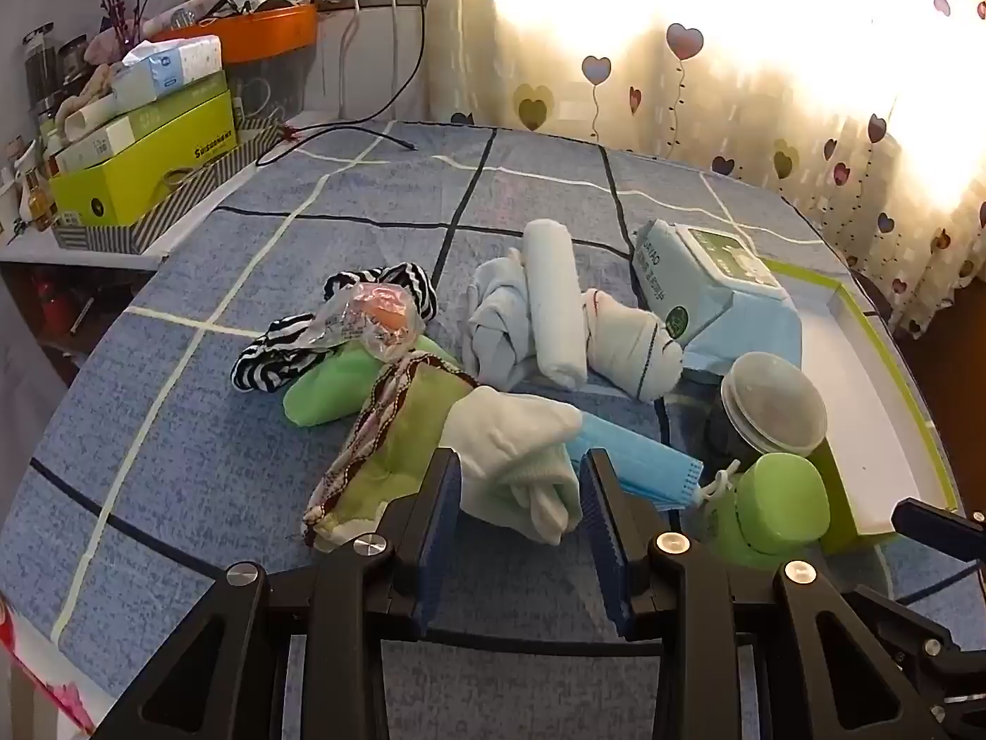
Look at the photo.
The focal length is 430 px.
What's the grasp width for the pale bundled sock at column 630, row 347?
4.8 centimeters
Roughly how long would you say the pale bundled sock at column 630, row 347 is?
6.9 centimeters
